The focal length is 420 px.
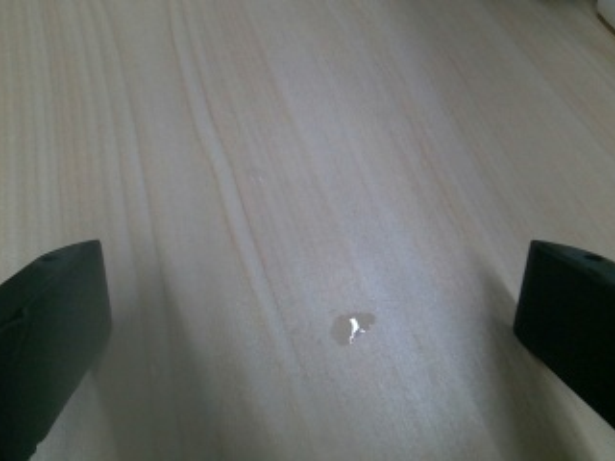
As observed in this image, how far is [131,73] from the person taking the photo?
0.129 metres

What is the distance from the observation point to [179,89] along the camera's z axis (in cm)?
12.7

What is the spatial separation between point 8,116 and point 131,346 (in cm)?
8.3

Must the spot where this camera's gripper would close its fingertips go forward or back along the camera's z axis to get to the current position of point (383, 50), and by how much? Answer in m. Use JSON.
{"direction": "forward", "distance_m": 0.027}

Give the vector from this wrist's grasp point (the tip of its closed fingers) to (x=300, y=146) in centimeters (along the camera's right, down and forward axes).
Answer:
(-0.2, -3.0, 0.7)

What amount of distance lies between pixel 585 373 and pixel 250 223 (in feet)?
0.243

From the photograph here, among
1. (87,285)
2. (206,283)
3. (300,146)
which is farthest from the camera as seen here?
(300,146)

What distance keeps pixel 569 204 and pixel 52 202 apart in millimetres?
138

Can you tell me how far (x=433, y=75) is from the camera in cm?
13.6

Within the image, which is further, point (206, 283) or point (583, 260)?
point (206, 283)

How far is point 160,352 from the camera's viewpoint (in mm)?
91

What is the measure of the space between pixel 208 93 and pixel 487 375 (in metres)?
0.107

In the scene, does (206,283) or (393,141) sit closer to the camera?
(206,283)

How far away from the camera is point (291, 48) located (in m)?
0.138

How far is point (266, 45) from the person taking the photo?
0.138 m

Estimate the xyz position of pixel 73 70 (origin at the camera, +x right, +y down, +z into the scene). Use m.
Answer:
(-0.075, -0.052, 0.128)

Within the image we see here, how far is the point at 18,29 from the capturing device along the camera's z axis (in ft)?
0.443

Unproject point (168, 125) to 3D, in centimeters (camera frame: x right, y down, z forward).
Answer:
(-4.1, -3.1, 12.0)

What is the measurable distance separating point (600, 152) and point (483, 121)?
3.3 cm

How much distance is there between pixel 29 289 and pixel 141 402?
0.038 metres

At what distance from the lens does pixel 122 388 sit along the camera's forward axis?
8.7cm

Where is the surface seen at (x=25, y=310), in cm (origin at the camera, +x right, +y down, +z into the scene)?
(-4.0, 1.1, 5.6)

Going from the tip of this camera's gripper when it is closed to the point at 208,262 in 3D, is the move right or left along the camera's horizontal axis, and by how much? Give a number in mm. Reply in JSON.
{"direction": "left", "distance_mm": 24}

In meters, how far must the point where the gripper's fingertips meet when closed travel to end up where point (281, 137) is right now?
0.035

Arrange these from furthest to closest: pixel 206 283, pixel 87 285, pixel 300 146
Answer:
pixel 300 146 → pixel 206 283 → pixel 87 285

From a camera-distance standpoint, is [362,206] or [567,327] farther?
[362,206]

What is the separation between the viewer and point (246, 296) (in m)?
0.098
